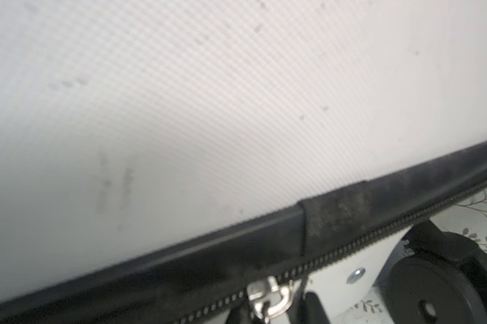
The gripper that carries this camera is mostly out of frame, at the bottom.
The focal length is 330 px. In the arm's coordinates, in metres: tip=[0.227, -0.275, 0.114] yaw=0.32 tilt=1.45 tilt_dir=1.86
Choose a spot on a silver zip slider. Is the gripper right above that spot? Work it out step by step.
Silver zip slider: pixel (268, 296)
Spot straight below the gripper: (272, 314)
Offset right in the image ≈ -0.004 m
Offset up in the image ≈ -0.003 m
Image right, in the arm's axes = (cos(yaw), sin(yaw)) = (cos(0.32), sin(0.32)) = (0.949, 0.315)
Image up, in the arm's axes = (-sin(yaw), cos(yaw)) = (-0.315, 0.949)
Move = offset right × image right + offset up × image up = -0.004 × (0.949, 0.315) + (-0.003) × (-0.315, 0.949) = (-0.003, -0.004) m
New position = tip + move = (0.227, -0.275) + (-0.003, -0.004) = (0.224, -0.279) m
Length of the move = √((-0.003)² + (-0.004)²) = 0.005 m
Lined up (within 0.02 m)? 0.005 < 0.02, so yes
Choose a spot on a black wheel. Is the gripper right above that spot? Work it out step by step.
Black wheel: pixel (433, 300)
Spot straight below the gripper: (272, 314)
Offset right in the image ≈ 0.108 m
Offset up in the image ≈ 0.050 m
Image right, in the arm's axes = (cos(yaw), sin(yaw)) = (cos(0.32), sin(0.32)) = (0.949, 0.315)
Image up, in the arm's axes = (-sin(yaw), cos(yaw)) = (-0.315, 0.949)
Move = offset right × image right + offset up × image up = 0.108 × (0.949, 0.315) + 0.050 × (-0.315, 0.949) = (0.087, 0.081) m
New position = tip + move = (0.227, -0.275) + (0.087, 0.081) = (0.314, -0.194) m
Length of the move = √(0.087² + 0.081²) = 0.119 m
Lined up (within 0.02 m)? 0.119 ≥ 0.02, so no
